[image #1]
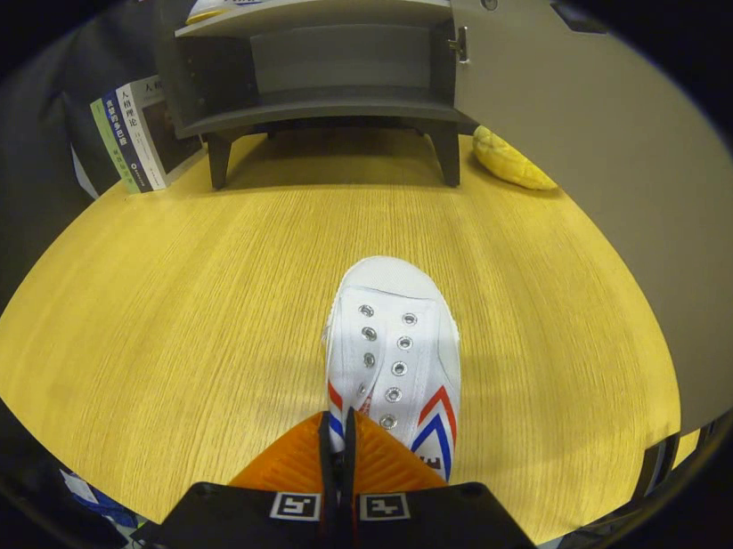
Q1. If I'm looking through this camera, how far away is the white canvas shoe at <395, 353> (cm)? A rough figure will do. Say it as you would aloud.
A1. fourteen centimetres

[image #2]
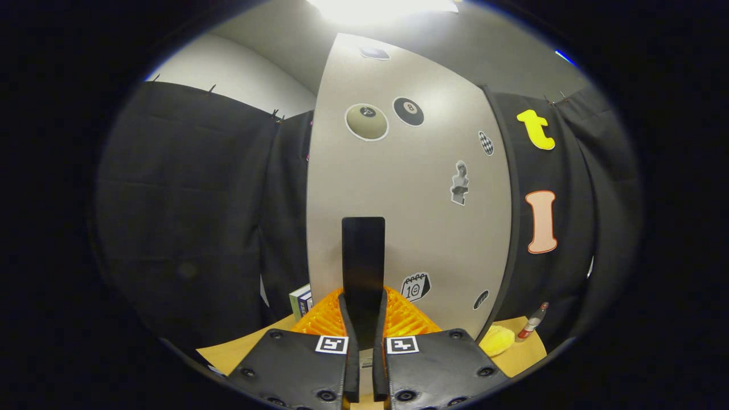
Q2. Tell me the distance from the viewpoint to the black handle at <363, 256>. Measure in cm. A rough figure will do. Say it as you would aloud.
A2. thirteen centimetres

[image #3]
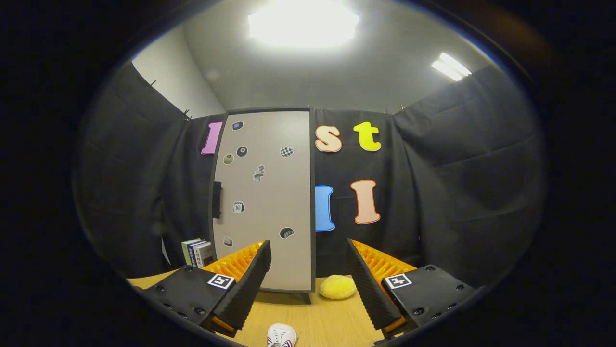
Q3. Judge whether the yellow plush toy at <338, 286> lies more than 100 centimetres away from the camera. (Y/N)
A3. N

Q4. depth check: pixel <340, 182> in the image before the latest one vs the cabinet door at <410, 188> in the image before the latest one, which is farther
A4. the cabinet door at <410, 188> in the image before the latest one

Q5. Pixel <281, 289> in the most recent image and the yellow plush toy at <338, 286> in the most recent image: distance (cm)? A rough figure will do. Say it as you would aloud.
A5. twenty-one centimetres

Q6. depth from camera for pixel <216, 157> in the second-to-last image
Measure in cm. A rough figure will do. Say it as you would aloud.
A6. sixty-seven centimetres

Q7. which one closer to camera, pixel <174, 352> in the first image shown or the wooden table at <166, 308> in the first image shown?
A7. pixel <174, 352> in the first image shown

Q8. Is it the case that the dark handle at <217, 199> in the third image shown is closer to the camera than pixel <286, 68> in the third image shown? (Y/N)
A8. Y

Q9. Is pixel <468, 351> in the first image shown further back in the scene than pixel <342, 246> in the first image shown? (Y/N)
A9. N

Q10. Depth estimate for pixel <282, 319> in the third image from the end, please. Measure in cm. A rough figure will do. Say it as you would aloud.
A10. twenty-one centimetres

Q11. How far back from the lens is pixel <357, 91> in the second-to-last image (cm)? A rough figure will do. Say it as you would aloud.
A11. seventeen centimetres

